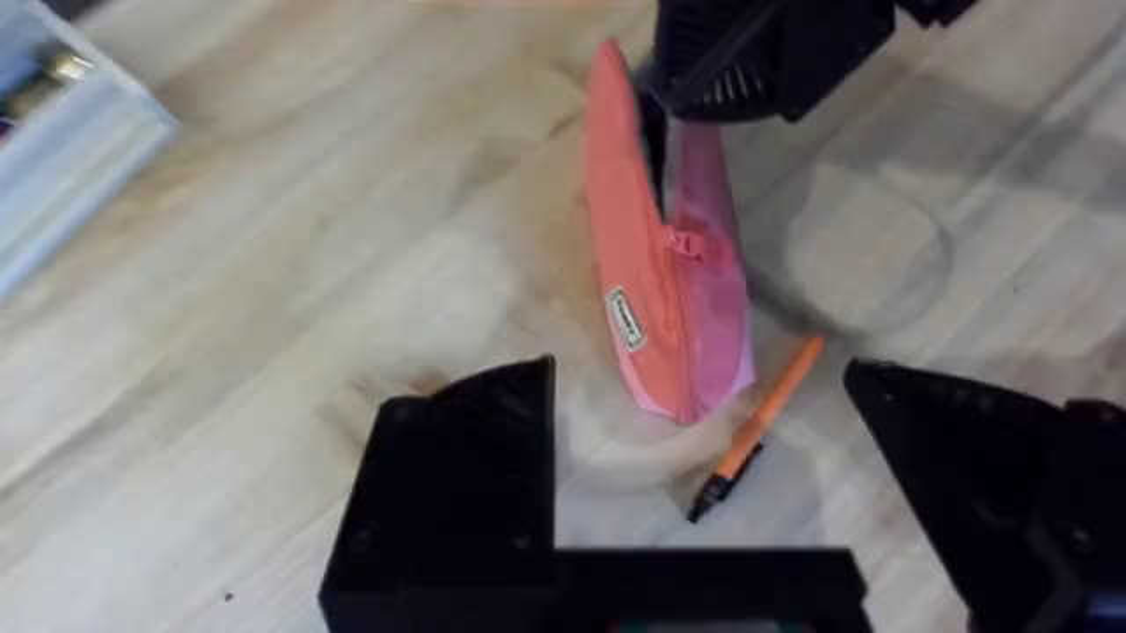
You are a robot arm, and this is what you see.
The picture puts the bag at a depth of 33.2 cm.
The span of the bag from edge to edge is 8.2 cm.
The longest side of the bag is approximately 18.7 cm.
